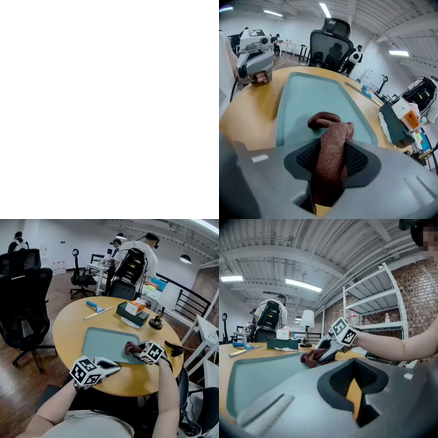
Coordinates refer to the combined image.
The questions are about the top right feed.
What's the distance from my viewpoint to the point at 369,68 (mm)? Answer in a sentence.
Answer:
The point at 369,68 is at a depth of 3005 millimetres.
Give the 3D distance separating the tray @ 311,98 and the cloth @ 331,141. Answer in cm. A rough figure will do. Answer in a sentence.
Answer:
The actual distance between the tray @ 311,98 and the cloth @ 331,141 is close to 15 centimetres.
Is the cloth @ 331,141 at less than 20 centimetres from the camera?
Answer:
Yes.
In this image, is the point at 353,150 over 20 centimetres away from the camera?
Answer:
No.
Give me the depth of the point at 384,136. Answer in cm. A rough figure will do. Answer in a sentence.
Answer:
Looking through the camera, the point at 384,136 is about 20 centimetres away.
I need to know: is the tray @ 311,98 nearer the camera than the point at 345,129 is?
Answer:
No.
